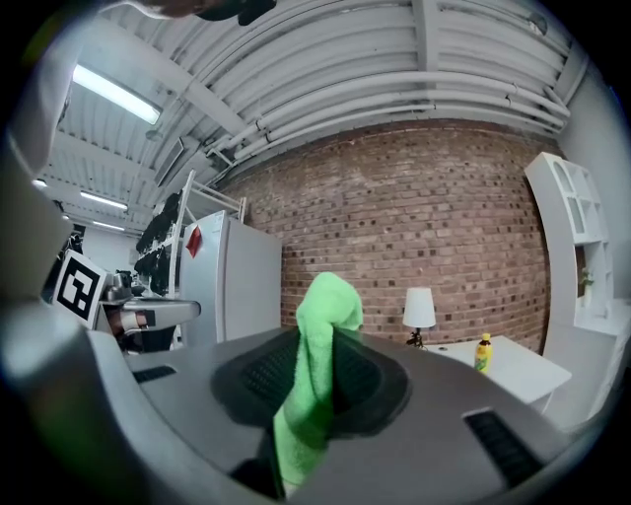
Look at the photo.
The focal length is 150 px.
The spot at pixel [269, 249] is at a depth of 1019 mm.
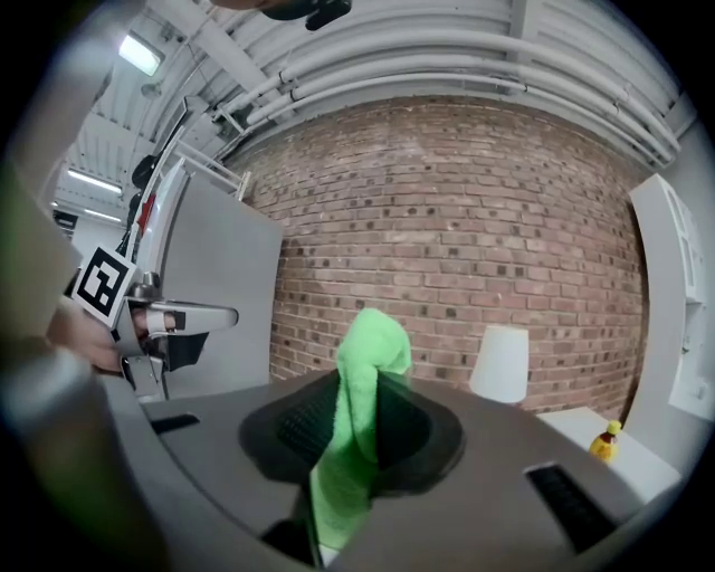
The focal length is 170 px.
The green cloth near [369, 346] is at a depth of 101 mm.
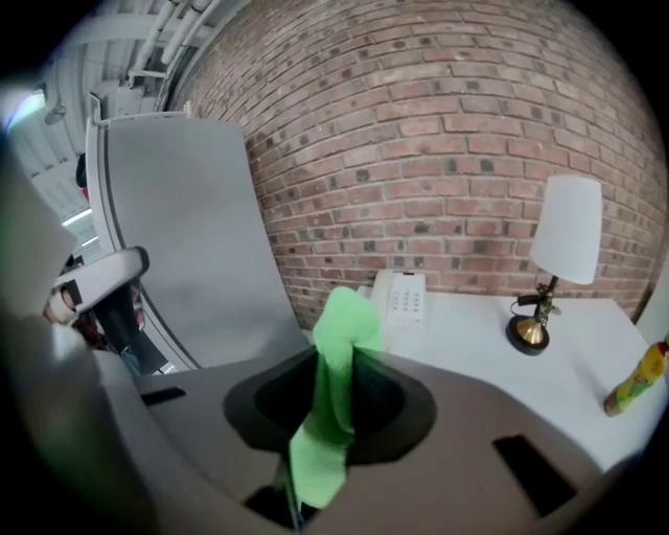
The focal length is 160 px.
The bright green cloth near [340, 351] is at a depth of 93 mm.
